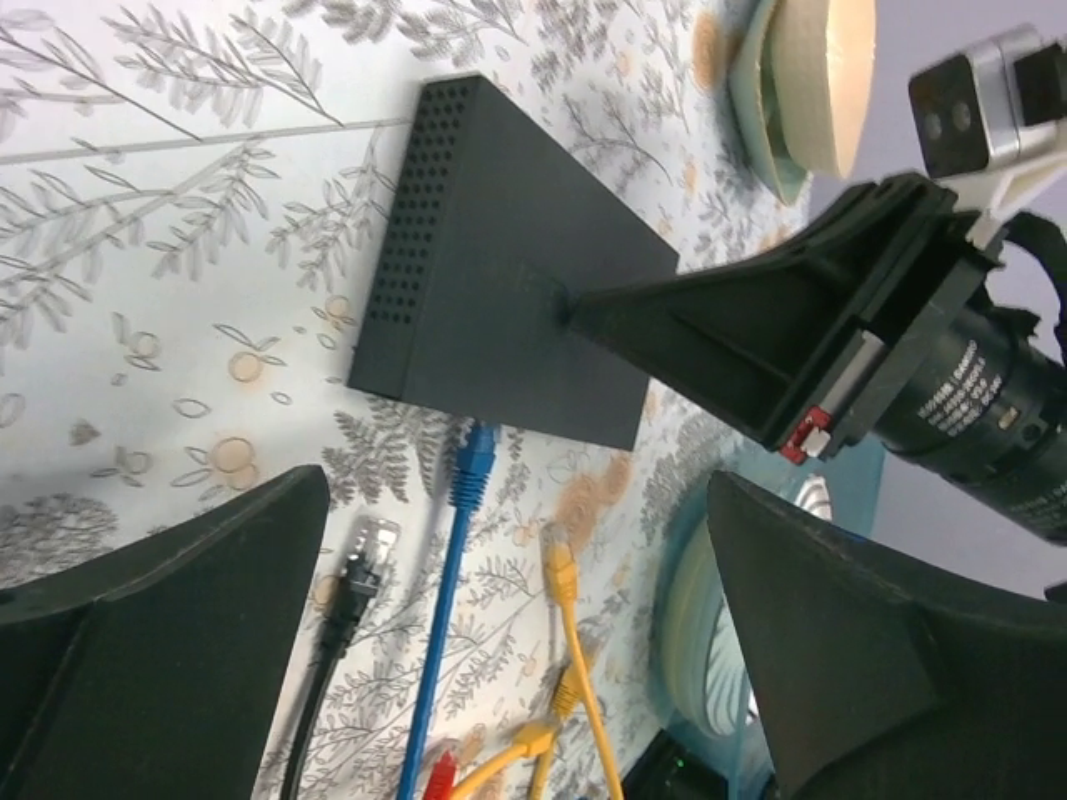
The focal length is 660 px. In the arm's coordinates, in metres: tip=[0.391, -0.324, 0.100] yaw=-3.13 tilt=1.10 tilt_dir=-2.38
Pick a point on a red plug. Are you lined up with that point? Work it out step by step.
Red plug: at (445, 762)
Where the gripper would land if it went straight down: (302, 432)
Error right in the image ≈ 0.049 m
Error up in the image ≈ -0.147 m
Image right, in the arm's axes = (cos(yaw), sin(yaw)) = (cos(-3.13), sin(-3.13)) = (-1.000, -0.012)
Image up, in the arm's axes = (-sin(yaw), cos(yaw)) = (0.012, -1.000)
Move = error right × image right + error up × image up = 0.049 × (-1.000, -0.012) + (-0.147) × (0.012, -1.000) = (-0.051, 0.146) m
Target = tip + move = (0.391, -0.324) + (-0.051, 0.146) = (0.340, -0.178) m
Length of the move = √((-0.051)² + 0.146²) = 0.155 m
Lined up (within 0.02 m)? 0.155 ≥ 0.02, so no
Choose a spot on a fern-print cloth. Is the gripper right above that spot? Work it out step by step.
Fern-print cloth: at (202, 150)
Where the gripper would land if it went straight down: (302, 432)
Error right in the image ≈ -0.024 m
Error up in the image ≈ 0.075 m
Image right, in the arm's axes = (cos(yaw), sin(yaw)) = (cos(-3.13), sin(-3.13)) = (-1.000, -0.012)
Image up, in the arm's axes = (-sin(yaw), cos(yaw)) = (0.012, -1.000)
Move = error right × image right + error up × image up = -0.024 × (-1.000, -0.012) + 0.075 × (0.012, -1.000) = (0.025, -0.075) m
Target = tip + move = (0.391, -0.324) + (0.025, -0.075) = (0.416, -0.399) m
Length of the move = √(0.025² + (-0.075)²) = 0.079 m
Lined up (within 0.02 m)? 0.079 ≥ 0.02, so no
